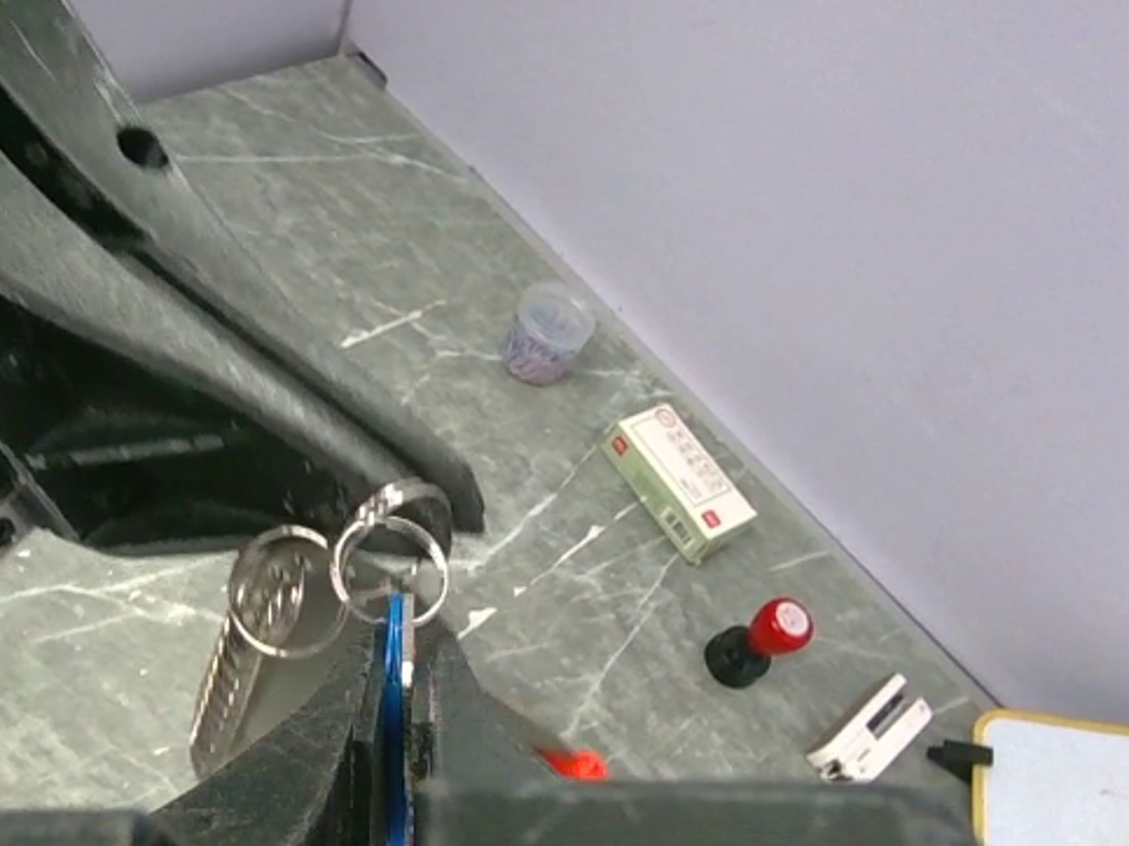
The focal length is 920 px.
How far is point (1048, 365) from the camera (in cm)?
58.1
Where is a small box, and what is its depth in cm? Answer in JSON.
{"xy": [660, 459], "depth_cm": 67.0}
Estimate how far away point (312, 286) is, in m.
0.700
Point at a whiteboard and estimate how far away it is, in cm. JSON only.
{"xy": [1076, 798], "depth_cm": 60.2}
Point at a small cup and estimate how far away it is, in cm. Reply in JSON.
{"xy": [552, 330], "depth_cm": 68.6}
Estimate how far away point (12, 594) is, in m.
0.520
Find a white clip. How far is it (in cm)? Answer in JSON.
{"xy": [880, 727], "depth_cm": 62.3}
